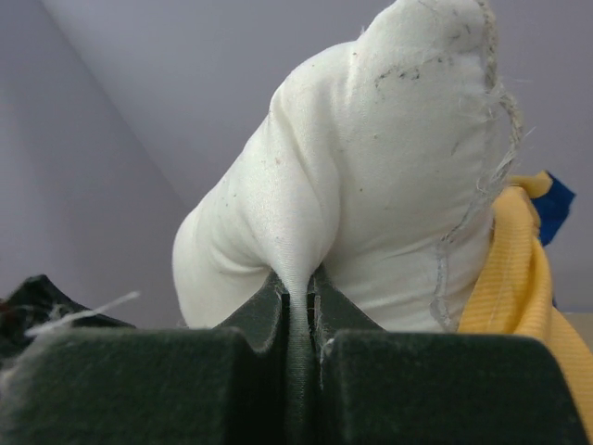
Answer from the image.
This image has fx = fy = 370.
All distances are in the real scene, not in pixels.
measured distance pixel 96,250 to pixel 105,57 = 388 mm
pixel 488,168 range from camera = 137 mm
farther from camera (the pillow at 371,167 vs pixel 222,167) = pixel 222,167
